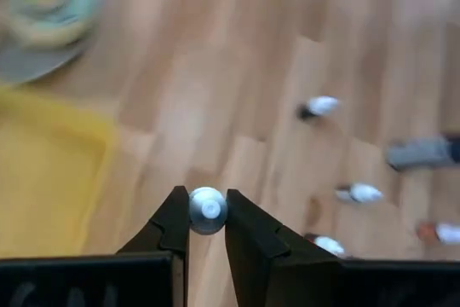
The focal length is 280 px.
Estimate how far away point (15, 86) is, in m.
0.253
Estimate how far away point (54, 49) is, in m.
0.260
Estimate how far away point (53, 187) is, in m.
0.251
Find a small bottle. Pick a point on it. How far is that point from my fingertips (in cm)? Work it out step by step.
Where the fingertips would meet: pixel (215, 204), depth ≈ 11.0 cm
Small bottle: pixel (362, 193), depth ≈ 28.3 cm
Ahead = object depth − fingertip depth = 28.3 − 11.0 = 17.3 cm
Right of the fingertips ≈ 16.9 cm
Down from the fingertips ≈ 1.9 cm
Distance = √(ahead² + right² + down²) = √(17.3² + 16.9² + 1.9²) = 24.3 cm
